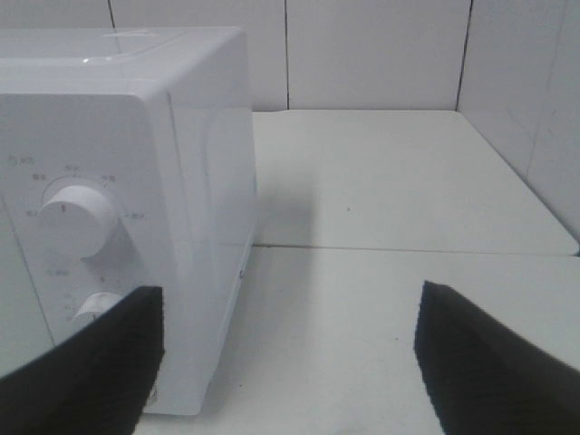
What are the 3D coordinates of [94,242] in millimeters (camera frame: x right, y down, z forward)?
(-106, 23, 246)

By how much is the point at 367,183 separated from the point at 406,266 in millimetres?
227

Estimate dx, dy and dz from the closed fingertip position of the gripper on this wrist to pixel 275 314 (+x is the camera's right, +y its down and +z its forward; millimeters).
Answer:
(-15, 85, 335)

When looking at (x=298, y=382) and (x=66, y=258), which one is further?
(x=298, y=382)

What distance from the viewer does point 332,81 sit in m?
1.02

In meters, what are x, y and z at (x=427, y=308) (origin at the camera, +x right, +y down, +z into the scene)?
(0.034, 0.027, 0.114)

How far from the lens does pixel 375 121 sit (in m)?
1.03

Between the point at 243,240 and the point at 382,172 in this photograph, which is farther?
the point at 382,172

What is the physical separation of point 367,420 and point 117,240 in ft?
0.76

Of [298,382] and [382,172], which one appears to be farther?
[382,172]

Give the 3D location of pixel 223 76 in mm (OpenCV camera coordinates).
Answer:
(-55, -101, 371)

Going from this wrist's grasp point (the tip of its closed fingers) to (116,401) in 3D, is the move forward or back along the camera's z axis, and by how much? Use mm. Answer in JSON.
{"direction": "back", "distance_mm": 30}

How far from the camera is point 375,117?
3.495 ft

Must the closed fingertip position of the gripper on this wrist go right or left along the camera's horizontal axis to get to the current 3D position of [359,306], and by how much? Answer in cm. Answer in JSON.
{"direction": "right", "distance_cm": 7.1}

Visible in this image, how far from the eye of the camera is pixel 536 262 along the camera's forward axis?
1.769 ft

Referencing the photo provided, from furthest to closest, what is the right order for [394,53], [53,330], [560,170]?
[394,53] → [560,170] → [53,330]

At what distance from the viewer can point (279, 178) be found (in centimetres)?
74.8

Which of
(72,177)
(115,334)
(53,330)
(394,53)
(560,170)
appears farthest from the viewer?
(394,53)

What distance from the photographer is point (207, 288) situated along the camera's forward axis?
0.34 metres

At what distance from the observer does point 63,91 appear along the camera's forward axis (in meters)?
0.23

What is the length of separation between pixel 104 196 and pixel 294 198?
0.44 metres

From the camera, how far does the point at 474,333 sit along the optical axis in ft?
0.30

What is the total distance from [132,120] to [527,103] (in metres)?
0.66

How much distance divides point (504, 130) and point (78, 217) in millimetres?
739

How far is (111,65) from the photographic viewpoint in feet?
0.94

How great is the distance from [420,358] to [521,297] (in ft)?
1.39

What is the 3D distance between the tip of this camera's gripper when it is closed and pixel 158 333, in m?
0.03
